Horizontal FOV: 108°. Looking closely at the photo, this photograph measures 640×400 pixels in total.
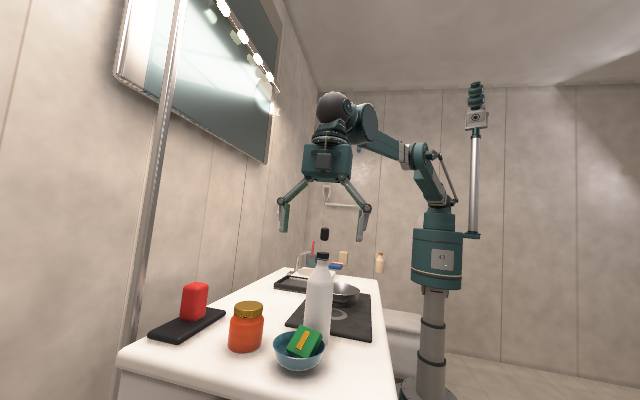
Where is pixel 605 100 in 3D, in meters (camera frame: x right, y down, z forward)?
(2.716, -0.947, 2.208)

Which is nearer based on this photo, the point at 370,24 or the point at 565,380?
the point at 370,24

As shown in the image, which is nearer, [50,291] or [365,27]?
[50,291]

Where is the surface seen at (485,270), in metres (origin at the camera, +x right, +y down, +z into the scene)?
(1.613, 0.687, 2.263)

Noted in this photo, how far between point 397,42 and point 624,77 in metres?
2.136

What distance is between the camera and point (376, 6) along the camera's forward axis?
5.390ft

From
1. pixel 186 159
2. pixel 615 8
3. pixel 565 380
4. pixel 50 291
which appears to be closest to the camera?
pixel 50 291

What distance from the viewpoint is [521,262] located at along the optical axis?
220.9 cm

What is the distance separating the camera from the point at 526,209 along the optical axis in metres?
2.246

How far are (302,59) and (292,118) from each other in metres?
0.629

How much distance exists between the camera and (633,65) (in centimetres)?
196.3

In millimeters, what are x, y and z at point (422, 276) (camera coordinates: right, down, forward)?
(622, 464, 1408)

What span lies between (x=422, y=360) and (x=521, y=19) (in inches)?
94.53

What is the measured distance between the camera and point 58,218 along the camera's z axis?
1.785 ft

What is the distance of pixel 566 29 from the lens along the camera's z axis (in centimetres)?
168.8

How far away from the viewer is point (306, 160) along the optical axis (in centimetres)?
52.3

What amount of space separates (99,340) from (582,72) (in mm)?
3660

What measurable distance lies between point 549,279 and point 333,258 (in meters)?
2.023

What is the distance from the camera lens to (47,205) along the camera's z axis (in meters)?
0.524

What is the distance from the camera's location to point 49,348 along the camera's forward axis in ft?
1.786

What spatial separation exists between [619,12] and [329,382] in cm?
274.4

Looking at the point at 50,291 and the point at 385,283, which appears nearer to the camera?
the point at 50,291

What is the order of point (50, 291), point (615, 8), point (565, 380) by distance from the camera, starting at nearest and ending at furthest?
point (50, 291)
point (615, 8)
point (565, 380)
